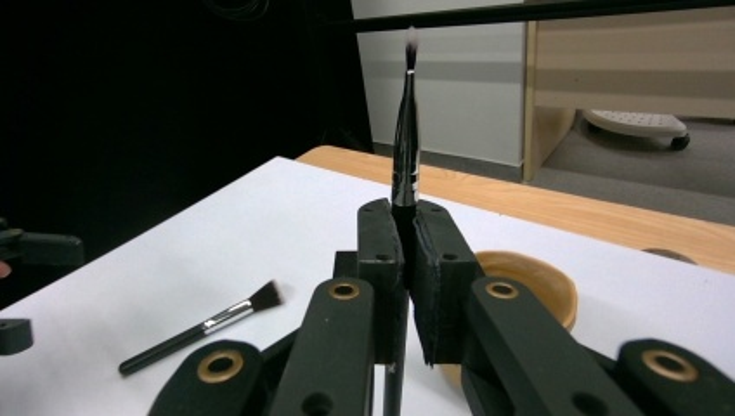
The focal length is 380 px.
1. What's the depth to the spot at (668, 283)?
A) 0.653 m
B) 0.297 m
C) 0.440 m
B
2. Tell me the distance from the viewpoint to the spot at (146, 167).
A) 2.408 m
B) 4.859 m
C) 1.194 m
C
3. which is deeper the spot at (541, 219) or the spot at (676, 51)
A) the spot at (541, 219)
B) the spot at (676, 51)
B
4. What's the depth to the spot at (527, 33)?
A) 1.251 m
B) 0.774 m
A
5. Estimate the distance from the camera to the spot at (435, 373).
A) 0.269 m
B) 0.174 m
A
